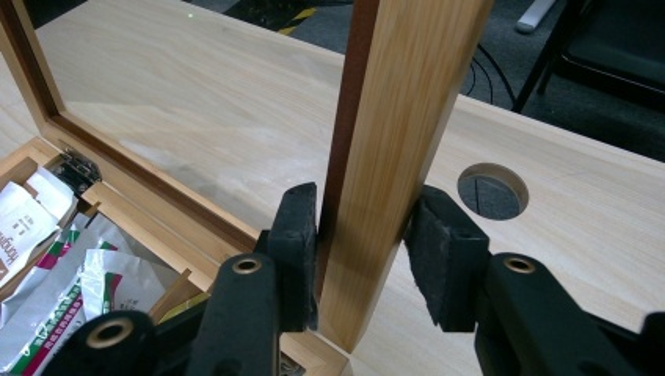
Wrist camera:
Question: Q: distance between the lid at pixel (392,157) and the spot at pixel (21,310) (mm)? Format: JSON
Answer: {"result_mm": 158}

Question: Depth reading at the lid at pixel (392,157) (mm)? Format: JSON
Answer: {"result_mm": 74}

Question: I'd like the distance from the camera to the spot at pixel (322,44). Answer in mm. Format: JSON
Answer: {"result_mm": 1398}

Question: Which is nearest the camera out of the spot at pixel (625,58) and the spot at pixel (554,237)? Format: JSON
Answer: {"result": "spot at pixel (554,237)"}

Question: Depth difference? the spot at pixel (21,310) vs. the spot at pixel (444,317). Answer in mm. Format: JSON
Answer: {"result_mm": 56}

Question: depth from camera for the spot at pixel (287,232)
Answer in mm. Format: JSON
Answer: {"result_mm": 75}

